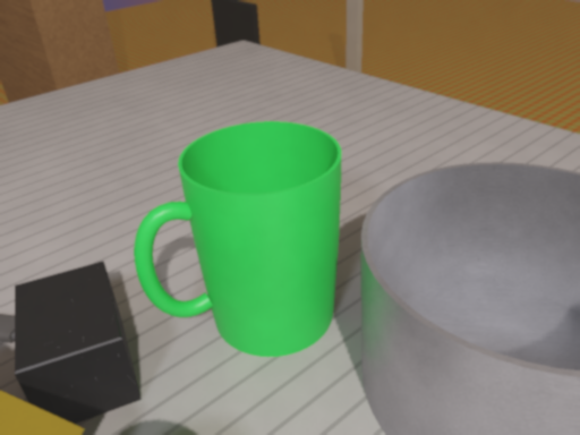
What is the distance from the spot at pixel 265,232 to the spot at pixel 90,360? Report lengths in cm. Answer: 10.9
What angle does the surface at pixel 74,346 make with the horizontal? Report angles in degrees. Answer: 1
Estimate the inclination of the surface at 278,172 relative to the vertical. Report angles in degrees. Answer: 2
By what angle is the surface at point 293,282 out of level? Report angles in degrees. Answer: 87
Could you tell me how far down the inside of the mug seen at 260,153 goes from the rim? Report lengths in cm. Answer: 10.9
